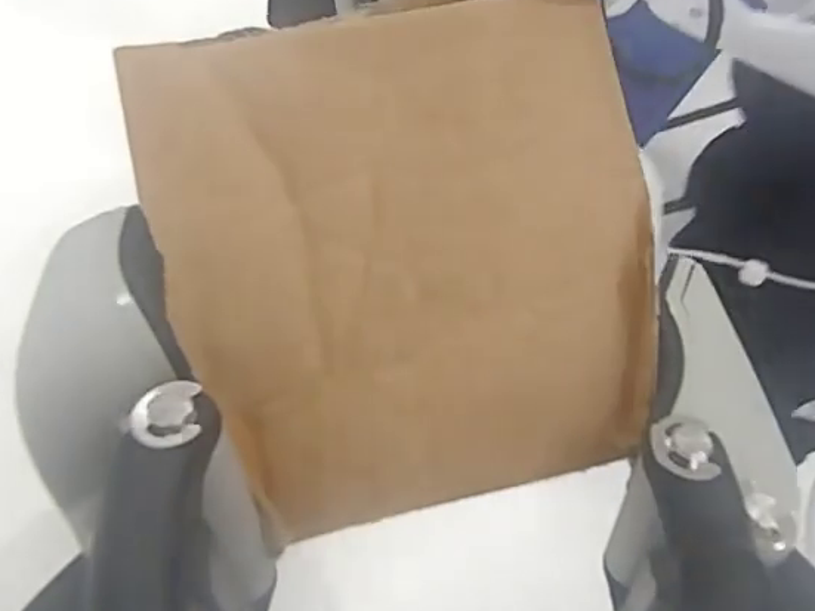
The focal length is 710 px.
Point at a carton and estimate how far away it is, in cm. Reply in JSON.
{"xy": [385, 264], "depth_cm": 11.4}
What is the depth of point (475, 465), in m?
0.117
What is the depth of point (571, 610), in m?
0.324
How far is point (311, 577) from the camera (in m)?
0.286
